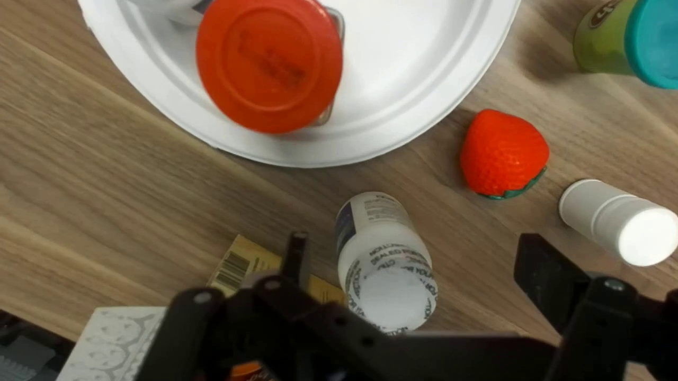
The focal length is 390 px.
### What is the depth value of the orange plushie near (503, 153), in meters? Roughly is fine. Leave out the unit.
0.19

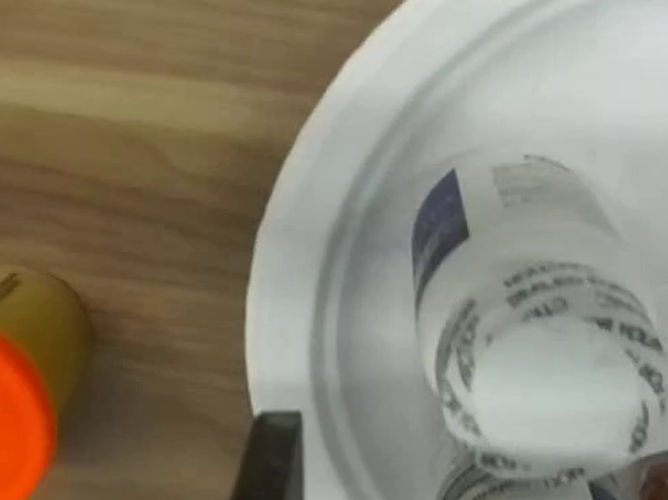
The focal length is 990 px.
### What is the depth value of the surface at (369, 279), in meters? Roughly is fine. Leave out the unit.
0.24

